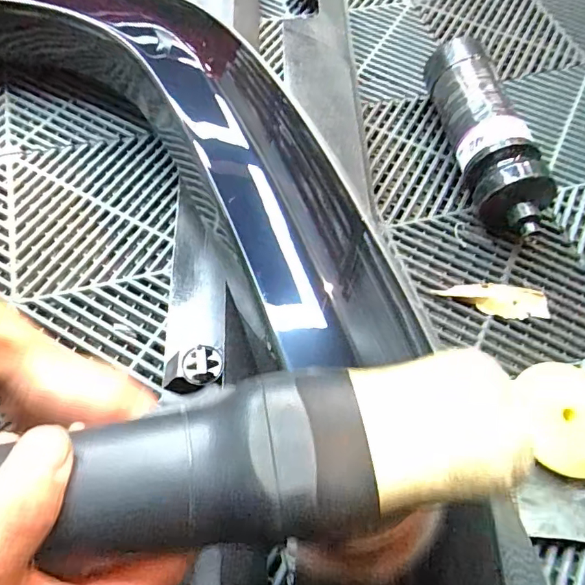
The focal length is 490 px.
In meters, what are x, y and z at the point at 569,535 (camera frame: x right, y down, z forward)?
(0.229, 0.201, 0.407)

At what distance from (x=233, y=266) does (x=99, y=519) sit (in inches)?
13.93

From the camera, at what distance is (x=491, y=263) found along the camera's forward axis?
545mm

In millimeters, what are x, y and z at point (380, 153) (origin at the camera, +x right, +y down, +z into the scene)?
(110, -175, 617)

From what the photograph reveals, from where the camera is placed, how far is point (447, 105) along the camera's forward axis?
0.585 meters

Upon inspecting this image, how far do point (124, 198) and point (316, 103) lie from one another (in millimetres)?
249

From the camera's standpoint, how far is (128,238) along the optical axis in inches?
20.98

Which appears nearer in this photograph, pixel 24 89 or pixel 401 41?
pixel 24 89

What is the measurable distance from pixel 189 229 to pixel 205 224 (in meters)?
0.019

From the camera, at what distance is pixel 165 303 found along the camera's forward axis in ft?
1.622

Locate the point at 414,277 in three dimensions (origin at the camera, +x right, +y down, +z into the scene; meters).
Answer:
(0.131, -0.016, 0.530)

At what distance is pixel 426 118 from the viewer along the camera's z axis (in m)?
0.642

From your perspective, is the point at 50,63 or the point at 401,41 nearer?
the point at 50,63

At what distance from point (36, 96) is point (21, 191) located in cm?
15.3

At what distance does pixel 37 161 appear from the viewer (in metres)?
0.568

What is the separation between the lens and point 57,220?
53.6cm

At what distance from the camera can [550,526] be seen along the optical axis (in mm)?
407

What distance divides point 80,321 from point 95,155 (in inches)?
8.44

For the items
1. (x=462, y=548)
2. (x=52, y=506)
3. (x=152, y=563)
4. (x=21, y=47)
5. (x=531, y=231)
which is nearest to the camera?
(x=52, y=506)

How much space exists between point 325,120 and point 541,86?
33.5cm

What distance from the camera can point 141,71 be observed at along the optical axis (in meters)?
0.490

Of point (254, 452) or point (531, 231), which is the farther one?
point (531, 231)

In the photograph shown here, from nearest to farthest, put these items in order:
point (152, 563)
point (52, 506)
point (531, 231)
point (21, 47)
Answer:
point (52, 506) → point (152, 563) → point (531, 231) → point (21, 47)
